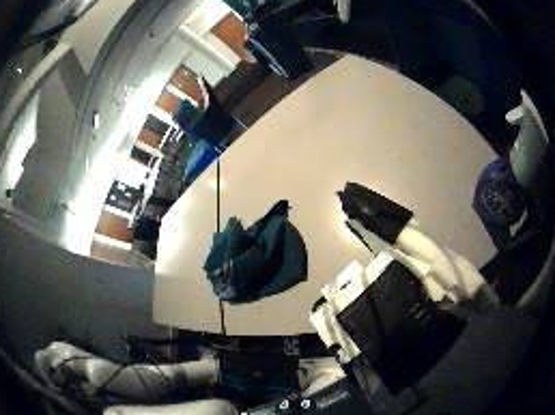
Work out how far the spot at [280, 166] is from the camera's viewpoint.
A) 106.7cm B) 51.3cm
B)
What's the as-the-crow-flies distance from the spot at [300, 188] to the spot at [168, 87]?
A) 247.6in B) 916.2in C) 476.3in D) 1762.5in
A)
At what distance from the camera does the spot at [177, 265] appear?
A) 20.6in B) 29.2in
B)
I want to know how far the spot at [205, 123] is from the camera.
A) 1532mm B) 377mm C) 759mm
A)
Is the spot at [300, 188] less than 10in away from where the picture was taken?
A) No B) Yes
A)
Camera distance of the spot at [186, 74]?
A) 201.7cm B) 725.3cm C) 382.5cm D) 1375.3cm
C)
